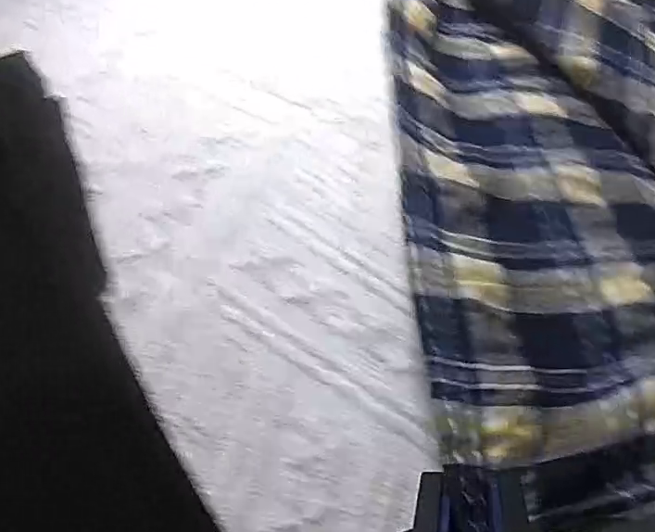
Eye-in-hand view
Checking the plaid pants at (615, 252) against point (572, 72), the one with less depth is the plaid pants at (615, 252).
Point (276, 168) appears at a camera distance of 17.7 cm.
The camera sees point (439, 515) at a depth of 9.3 cm.
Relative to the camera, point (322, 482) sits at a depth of 12.2 cm.
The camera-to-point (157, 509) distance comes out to 11.3 cm.
